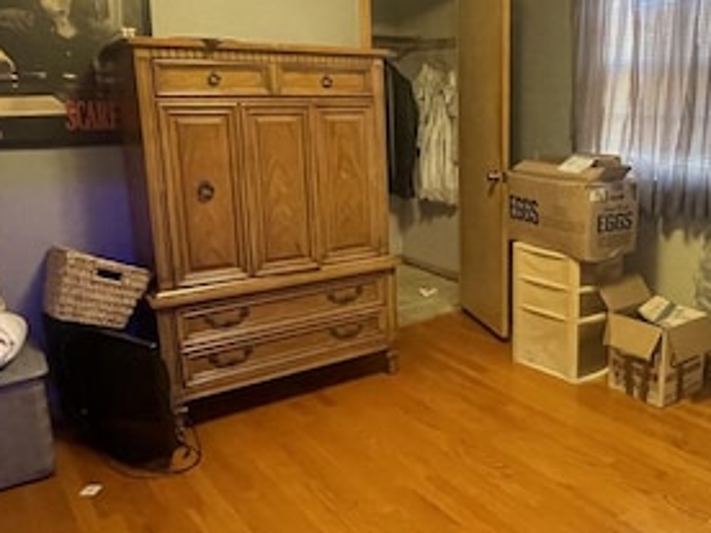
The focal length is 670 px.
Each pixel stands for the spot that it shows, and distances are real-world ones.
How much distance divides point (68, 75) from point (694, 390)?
9.24 feet

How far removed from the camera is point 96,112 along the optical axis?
2.88m

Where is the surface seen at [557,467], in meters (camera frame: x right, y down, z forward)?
(0.72, 0.70, 2.27)

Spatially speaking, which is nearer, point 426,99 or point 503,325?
point 503,325

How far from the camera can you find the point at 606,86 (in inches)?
119

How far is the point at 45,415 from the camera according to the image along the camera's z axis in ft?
8.27

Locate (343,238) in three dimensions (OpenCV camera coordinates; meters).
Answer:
(-0.01, -0.13, 2.91)

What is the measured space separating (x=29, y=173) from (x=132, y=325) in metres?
0.68

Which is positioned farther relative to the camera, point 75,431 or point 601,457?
point 75,431

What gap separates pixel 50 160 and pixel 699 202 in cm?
264

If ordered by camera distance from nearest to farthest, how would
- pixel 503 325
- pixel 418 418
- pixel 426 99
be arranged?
pixel 418 418 < pixel 503 325 < pixel 426 99

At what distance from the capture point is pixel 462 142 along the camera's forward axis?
370 cm

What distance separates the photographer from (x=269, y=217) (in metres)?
2.75

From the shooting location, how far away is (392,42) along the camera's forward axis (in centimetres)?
452

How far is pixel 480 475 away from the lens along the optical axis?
7.48ft

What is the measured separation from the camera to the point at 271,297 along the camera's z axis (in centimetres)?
283

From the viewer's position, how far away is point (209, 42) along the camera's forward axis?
8.24 ft

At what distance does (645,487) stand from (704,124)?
1544 mm

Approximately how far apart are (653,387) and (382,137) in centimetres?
155

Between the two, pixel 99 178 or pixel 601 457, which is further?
pixel 99 178

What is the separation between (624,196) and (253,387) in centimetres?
185

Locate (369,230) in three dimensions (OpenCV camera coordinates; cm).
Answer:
(10, -16, 295)

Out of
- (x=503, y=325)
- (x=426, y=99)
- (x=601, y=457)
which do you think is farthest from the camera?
(x=426, y=99)
